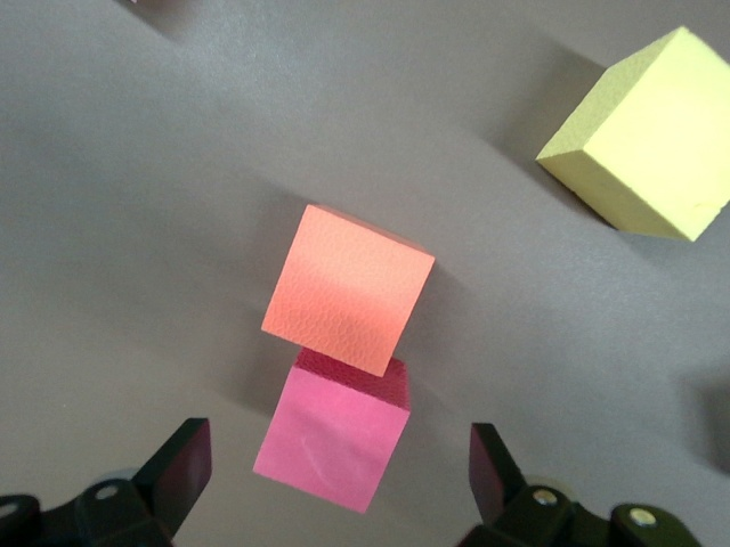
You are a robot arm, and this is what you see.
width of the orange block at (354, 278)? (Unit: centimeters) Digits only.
5.9
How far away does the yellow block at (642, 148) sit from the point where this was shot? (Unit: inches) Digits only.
7.2
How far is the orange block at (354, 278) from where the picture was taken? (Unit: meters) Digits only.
0.193
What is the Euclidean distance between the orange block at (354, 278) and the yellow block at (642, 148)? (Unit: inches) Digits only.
5.2
